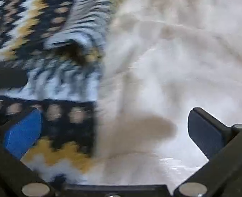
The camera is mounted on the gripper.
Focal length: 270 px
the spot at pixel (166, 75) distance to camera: 19.5cm
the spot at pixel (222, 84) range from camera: 17.7cm
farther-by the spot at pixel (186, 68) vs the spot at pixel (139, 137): 3.1cm
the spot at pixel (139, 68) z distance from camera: 20.5cm
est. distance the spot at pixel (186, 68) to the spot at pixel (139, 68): 3.6cm
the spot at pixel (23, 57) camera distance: 21.3cm
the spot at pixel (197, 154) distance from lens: 15.0cm
